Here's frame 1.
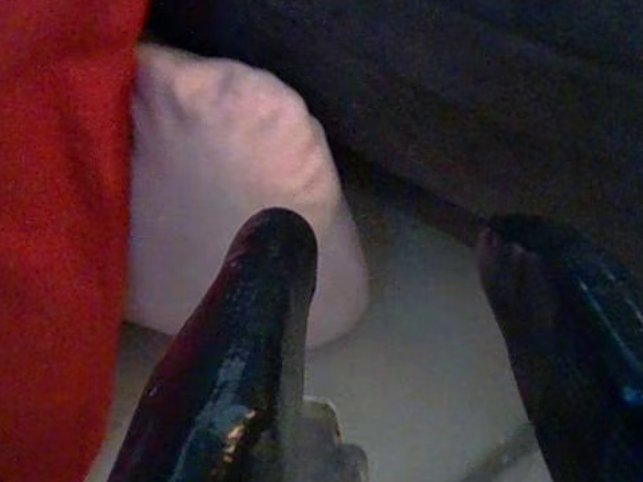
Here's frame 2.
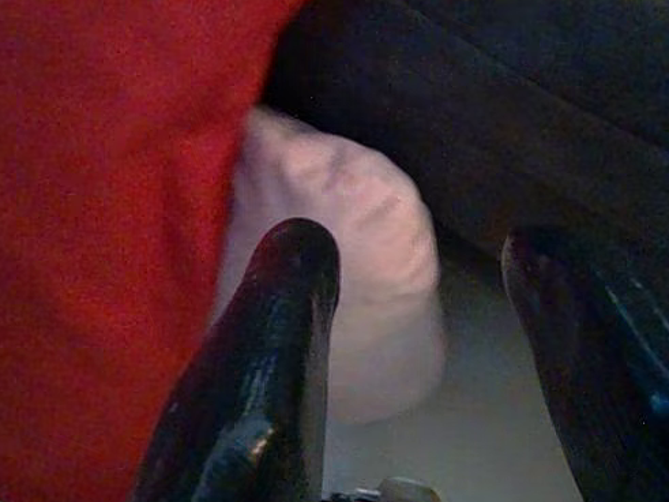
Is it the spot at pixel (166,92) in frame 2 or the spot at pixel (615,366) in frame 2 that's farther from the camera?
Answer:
Of the two, the spot at pixel (166,92) in frame 2 and the spot at pixel (615,366) in frame 2, the farther is the spot at pixel (166,92) in frame 2.
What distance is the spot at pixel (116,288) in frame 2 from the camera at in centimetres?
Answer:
Relative to the camera, the spot at pixel (116,288) in frame 2 sits at a depth of 22.3 centimeters.
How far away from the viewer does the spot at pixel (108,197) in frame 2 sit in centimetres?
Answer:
Looking through the camera, the spot at pixel (108,197) in frame 2 is about 19.1 centimeters away.
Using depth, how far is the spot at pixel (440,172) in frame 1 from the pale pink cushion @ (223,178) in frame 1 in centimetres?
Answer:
The spot at pixel (440,172) in frame 1 and the pale pink cushion @ (223,178) in frame 1 sit about 11.3 centimeters from each other.
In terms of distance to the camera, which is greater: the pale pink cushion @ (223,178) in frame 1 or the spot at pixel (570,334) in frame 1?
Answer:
Out of the pale pink cushion @ (223,178) in frame 1 and the spot at pixel (570,334) in frame 1, the one further from the camera is the pale pink cushion @ (223,178) in frame 1.
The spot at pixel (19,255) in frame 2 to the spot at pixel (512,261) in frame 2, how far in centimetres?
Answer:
The real-world distance between the spot at pixel (19,255) in frame 2 and the spot at pixel (512,261) in frame 2 is approximately 18.2 centimeters.
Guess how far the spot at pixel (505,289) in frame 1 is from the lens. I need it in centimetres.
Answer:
The spot at pixel (505,289) in frame 1 appears at a camera distance of 8.7 centimeters.
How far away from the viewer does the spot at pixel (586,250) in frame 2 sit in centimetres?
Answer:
The camera depth at the spot at pixel (586,250) in frame 2 is 7.8 centimeters.
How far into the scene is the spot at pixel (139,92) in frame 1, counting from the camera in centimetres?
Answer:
As far as I can tell, the spot at pixel (139,92) in frame 1 is 23.0 centimeters from the camera.
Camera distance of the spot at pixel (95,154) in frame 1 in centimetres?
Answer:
The camera is separated from the spot at pixel (95,154) in frame 1 by 22.4 centimeters.
